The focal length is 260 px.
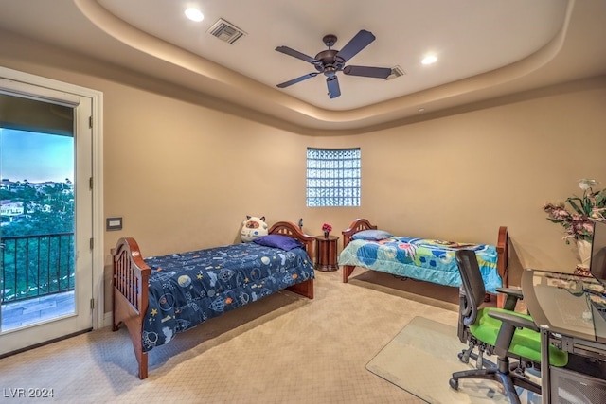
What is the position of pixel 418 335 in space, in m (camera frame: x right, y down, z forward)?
(1.12, 1.30, 2.57)

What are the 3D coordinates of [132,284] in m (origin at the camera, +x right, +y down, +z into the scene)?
(-1.43, 0.69, 2.20)

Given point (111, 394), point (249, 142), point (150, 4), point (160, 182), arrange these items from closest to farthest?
1. point (111, 394)
2. point (150, 4)
3. point (160, 182)
4. point (249, 142)

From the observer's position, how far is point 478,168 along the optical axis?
386 cm

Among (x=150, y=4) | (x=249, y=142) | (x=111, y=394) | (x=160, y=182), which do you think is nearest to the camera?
(x=111, y=394)

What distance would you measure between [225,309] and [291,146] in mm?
3157

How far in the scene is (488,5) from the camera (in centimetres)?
217

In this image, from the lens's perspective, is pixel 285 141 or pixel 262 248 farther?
pixel 285 141

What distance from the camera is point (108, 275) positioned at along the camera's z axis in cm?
272

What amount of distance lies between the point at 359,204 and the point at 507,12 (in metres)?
3.40

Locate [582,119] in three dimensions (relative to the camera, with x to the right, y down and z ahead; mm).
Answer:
(3332, -981, 3137)

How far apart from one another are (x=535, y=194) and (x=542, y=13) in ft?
7.08

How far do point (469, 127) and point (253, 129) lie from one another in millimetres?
3280

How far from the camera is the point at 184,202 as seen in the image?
3.33 m

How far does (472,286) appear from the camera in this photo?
178cm

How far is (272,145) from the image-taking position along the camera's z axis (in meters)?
4.50

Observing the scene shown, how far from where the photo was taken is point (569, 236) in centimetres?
280

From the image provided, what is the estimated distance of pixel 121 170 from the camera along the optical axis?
111 inches

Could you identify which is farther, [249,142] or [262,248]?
[249,142]

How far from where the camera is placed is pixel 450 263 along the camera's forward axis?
3178 millimetres

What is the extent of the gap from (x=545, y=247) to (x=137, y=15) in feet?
16.9

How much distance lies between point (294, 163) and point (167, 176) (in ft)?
7.64

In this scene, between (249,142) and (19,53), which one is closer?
(19,53)
